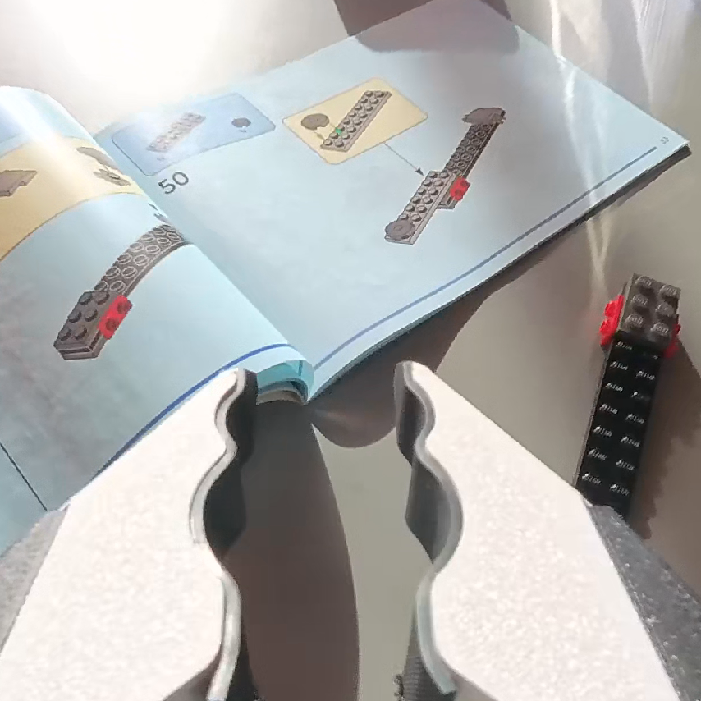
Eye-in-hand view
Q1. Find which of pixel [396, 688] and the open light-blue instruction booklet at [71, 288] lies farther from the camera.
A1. The open light-blue instruction booklet at [71, 288].

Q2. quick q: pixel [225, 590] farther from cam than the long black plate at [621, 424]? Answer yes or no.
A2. No.

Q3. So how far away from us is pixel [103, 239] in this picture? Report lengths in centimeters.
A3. 18.1 cm.

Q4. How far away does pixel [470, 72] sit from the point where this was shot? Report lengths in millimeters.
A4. 294 mm.

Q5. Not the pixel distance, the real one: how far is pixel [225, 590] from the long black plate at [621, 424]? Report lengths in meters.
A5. 0.149 m.

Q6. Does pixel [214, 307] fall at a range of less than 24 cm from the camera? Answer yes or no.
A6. Yes.

